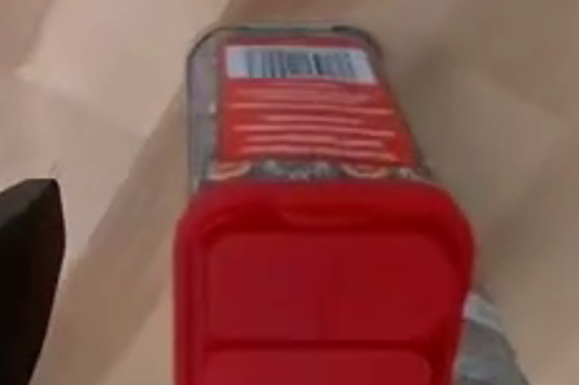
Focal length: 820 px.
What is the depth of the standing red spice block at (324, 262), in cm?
12.7
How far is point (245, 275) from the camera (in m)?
0.125
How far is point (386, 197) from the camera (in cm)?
12.5
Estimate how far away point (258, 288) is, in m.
0.126
